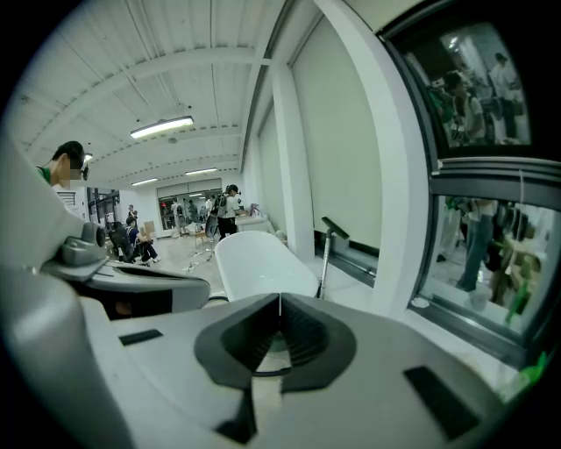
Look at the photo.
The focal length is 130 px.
Of the point at column 312, row 181 and the point at column 397, row 166, nearest the camera position is the point at column 397, row 166.
The point at column 259, row 238 sits 63 in from the camera.
The point at column 208, row 267 lies at roughly 86 in from the camera.
